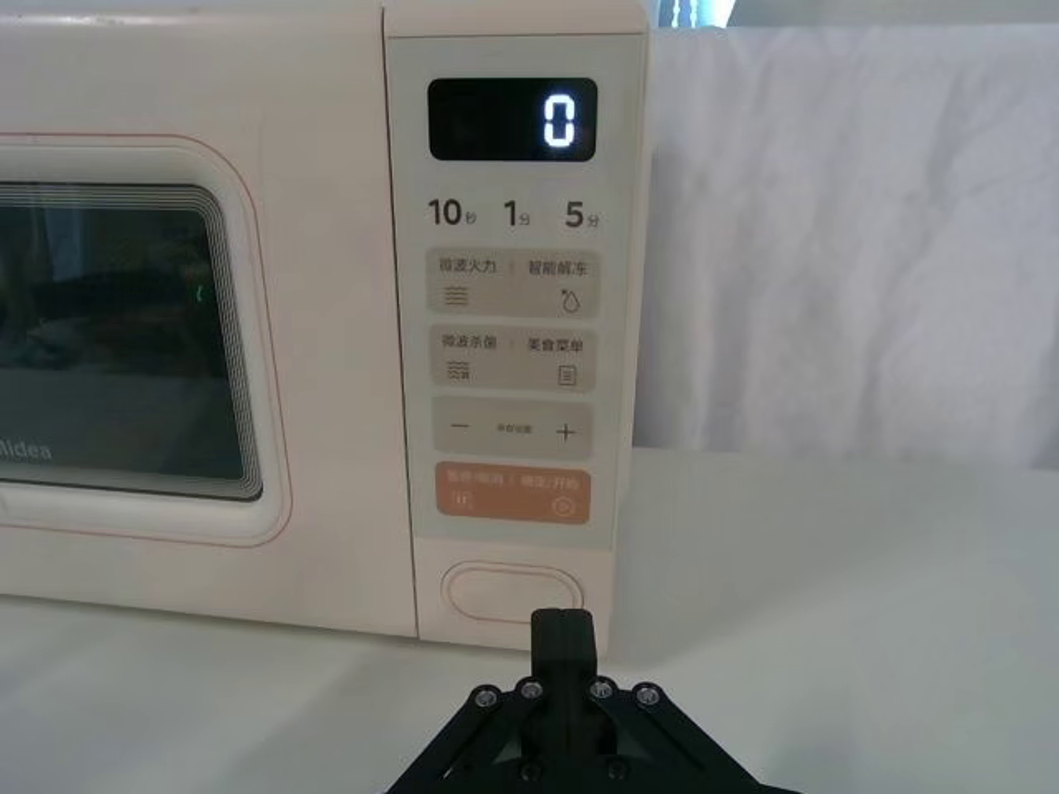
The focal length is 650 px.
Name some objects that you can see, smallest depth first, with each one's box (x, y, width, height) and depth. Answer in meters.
white microwave oven: [0, 0, 647, 647], 0.235 m
white curtain: [635, 26, 424, 442], 0.513 m

